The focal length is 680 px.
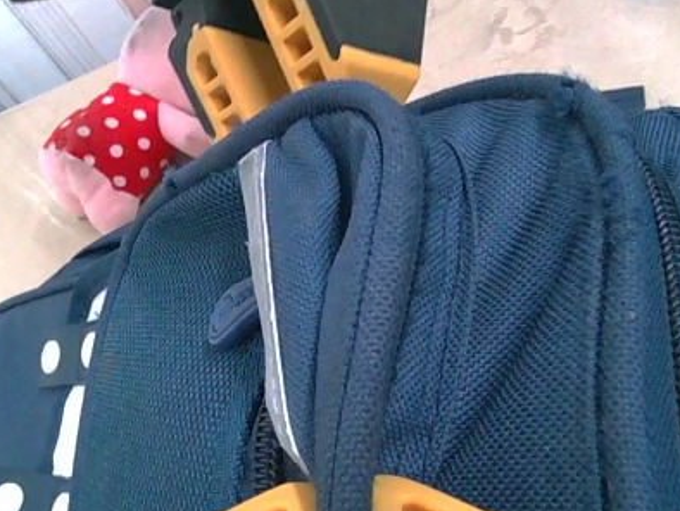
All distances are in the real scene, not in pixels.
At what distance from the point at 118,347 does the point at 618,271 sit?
97 mm

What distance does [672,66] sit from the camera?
373mm

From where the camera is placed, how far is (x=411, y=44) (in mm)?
217

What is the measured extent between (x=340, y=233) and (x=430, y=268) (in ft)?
0.048

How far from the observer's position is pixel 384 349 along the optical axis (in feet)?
0.272

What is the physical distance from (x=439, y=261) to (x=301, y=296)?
0.85 inches

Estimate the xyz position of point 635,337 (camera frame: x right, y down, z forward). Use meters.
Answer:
(0.040, 0.011, 0.091)

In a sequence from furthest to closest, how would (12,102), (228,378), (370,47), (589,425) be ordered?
(12,102), (370,47), (228,378), (589,425)

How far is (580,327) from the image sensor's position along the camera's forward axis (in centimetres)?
9.5

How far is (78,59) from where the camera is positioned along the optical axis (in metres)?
0.725

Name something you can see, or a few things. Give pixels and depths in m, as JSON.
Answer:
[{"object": "pink plush toy", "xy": [118, 145], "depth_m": 0.449}]

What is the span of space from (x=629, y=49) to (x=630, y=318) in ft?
1.156

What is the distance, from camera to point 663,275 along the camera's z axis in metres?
0.100

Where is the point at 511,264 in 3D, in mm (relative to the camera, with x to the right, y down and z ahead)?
(26, 1, 103)

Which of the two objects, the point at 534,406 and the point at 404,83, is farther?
the point at 404,83

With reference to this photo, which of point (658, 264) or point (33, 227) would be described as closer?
point (658, 264)

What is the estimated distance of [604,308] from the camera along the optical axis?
95 millimetres

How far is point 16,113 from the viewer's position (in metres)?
0.669
